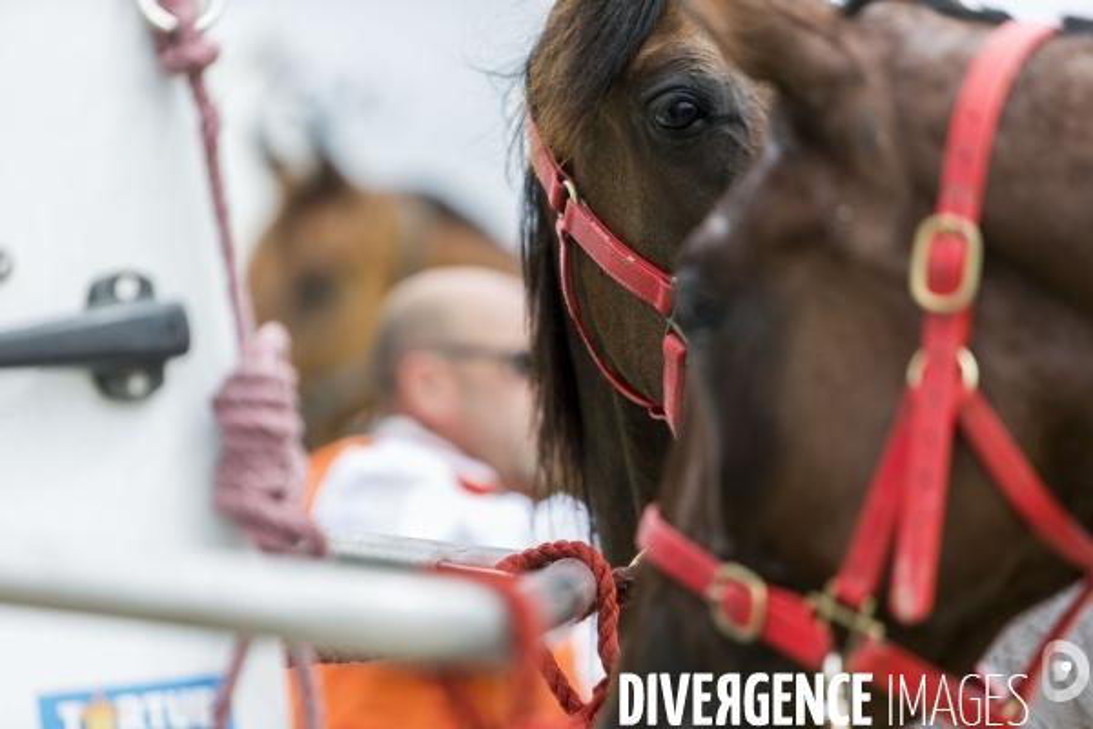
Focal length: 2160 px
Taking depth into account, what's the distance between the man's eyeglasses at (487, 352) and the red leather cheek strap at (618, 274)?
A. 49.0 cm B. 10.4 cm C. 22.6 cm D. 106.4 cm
D
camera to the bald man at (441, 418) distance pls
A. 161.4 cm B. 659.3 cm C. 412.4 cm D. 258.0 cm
D
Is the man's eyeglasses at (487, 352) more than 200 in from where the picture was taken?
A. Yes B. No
B
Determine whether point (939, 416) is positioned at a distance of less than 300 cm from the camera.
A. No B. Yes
B
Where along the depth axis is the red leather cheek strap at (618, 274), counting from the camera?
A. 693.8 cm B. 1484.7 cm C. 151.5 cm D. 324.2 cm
C
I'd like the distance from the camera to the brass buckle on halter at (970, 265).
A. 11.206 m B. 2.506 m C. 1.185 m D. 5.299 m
C
